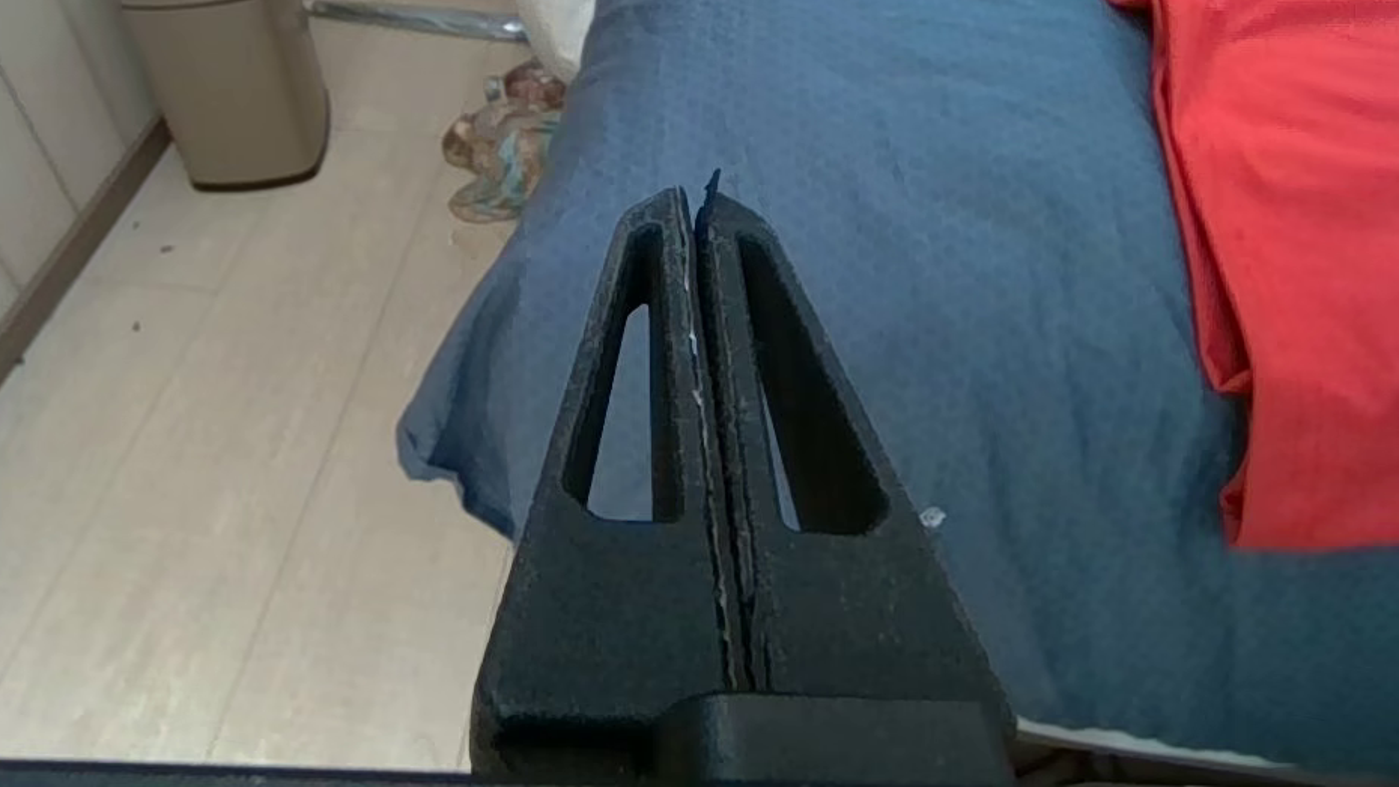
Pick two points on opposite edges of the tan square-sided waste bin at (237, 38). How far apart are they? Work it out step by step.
True size ≈ 17.5 cm
Edge pixels: (144, 63), (307, 20)
Apparent size = sqrt((307 - 144)^2 + (63 - 20)^2) = 169 px
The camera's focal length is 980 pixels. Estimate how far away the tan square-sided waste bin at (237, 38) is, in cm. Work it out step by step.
Depth = focal length * true size / apparent size = 980 * 17.5 / 169 = 101.5 cm
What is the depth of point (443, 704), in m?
0.742
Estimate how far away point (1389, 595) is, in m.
0.347
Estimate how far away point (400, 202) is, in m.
1.111
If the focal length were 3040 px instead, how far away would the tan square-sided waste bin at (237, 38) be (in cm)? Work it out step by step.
Depth = focal length * true size / apparent size = 3040 * 17.5 / 169 = 314.8 cm
